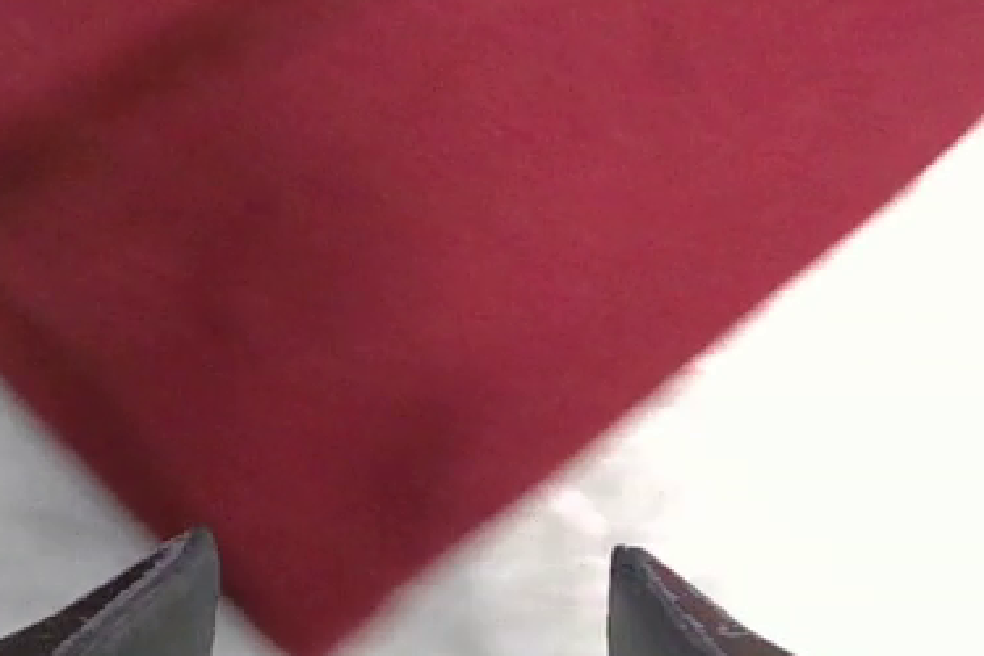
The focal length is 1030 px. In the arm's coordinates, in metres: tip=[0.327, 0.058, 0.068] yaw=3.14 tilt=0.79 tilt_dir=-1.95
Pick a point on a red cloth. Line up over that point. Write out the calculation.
Red cloth: pixel (334, 150)
Going straight down, the gripper lands at: (320, 488)
Offset right in the picture ≈ 0.003 m
Offset up in the picture ≈ 0.064 m
Picture right, in the arm's axes = (cos(yaw), sin(yaw)) = (cos(3.14), sin(3.14)) = (-1.000, 0.002)
Picture up, in the arm's axes = (-sin(yaw), cos(yaw)) = (-0.002, -1.000)
Move = offset right × picture right + offset up × picture up = 0.003 × (-1.000, 0.002) + 0.064 × (-0.002, -1.000) = (-0.003, -0.064) m
Goal = tip + move = (0.327, 0.058) + (-0.003, -0.064) = (0.324, -0.006) m
Distance to move = √((-0.003)² + (-0.064)²) = 0.064 m
Lined up to begin with (within 0.02 m)? 0.064 ≥ 0.02, so no
